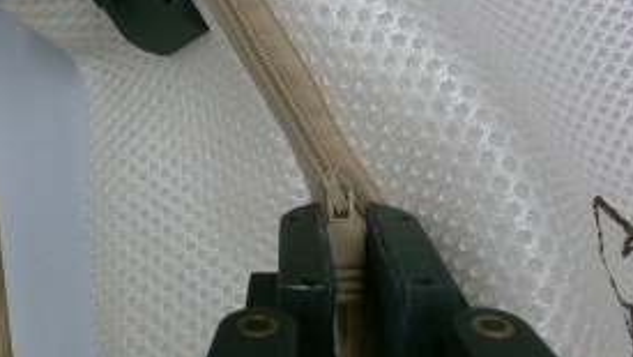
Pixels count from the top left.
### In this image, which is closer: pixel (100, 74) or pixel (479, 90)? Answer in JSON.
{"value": "pixel (479, 90)"}

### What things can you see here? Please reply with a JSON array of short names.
["white mesh fabric", "beige zipper", "zipper pull", "black gripper fingers", "dark object at the top edge", "brown marking on the fabric", "pale blue-grey surface"]

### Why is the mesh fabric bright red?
The mesh fabric isn't red; it is white or off-white.

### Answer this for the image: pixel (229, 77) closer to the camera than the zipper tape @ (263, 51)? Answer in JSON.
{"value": false}

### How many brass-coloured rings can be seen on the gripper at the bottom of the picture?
Two brass-coloured rings are visible, one on each side of the gripper.

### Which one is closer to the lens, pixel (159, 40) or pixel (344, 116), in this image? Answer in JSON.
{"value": "pixel (344, 116)"}

